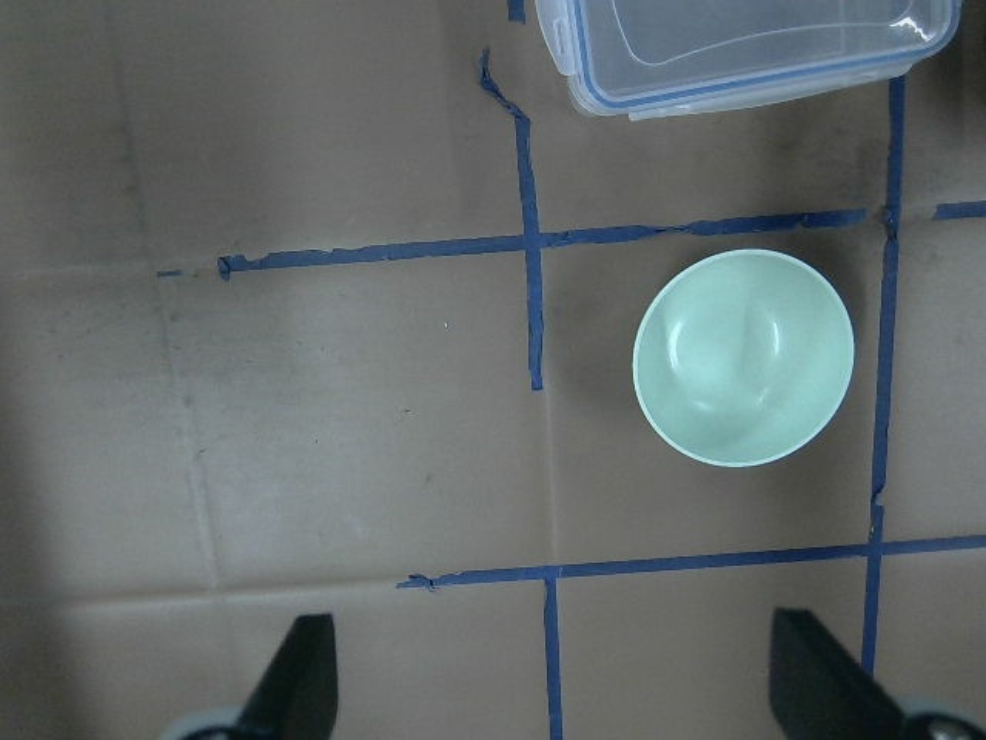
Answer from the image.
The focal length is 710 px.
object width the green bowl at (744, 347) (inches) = 5.2
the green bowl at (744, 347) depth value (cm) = 48.4
